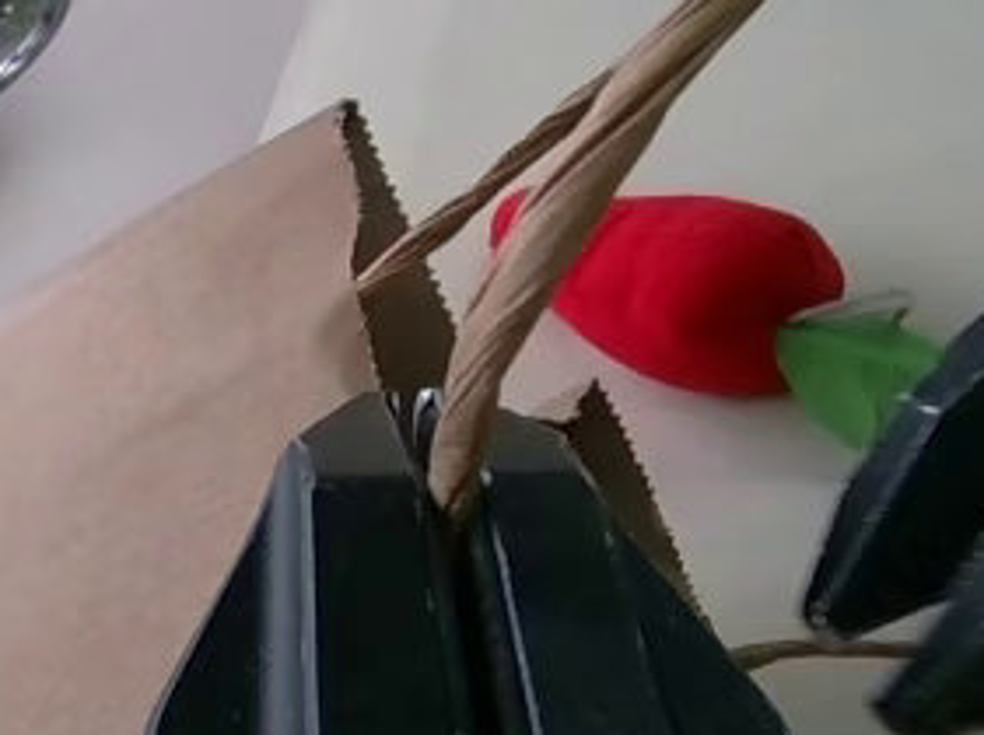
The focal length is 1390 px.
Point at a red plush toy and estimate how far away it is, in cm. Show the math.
Position in the image: (688, 285)
Endpoints: (650, 376), (752, 204)
Apparent span = √((752 - 650)² + (376 - 204)²) = 200 px
Physical span ≈ 4.3 cm
Depth = focal length × physical span / apparent span = 1390 × 4.3 / 200 = 29.9 cm
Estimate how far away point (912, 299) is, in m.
0.299
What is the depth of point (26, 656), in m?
0.153
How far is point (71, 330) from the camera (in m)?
0.196
